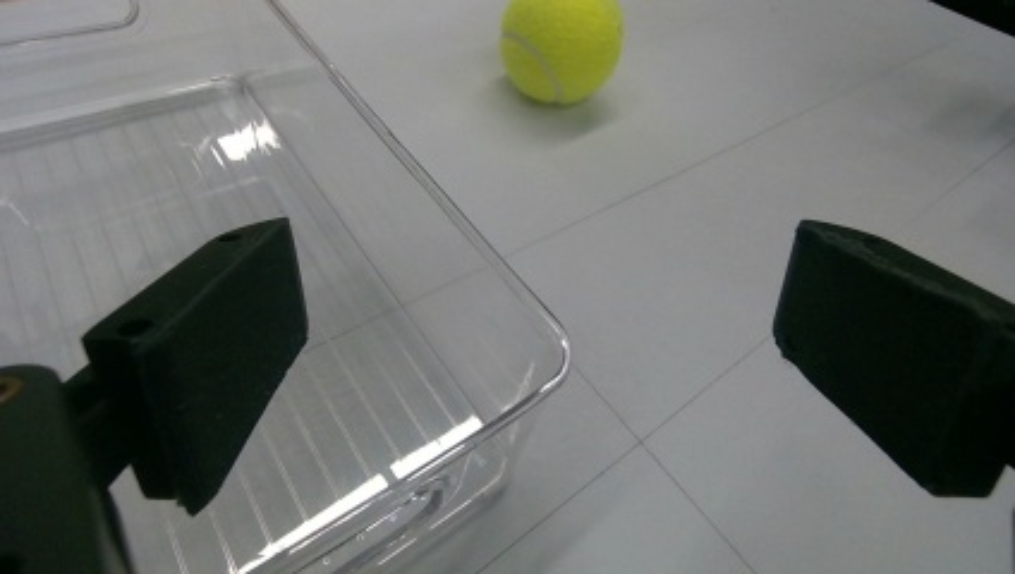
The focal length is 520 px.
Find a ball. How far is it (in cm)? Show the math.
Pixel: (563, 46)
Edges: (501, 52), (621, 52)
Span in the image = 621 - 501 = 120 px
Real span ≈ 6.3 cm
Distance = focal length * real span / span in the image = 520 * 6.3 / 120 = 27.3 cm
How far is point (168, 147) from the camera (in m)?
0.234
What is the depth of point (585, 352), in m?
0.198
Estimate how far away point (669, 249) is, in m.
0.240
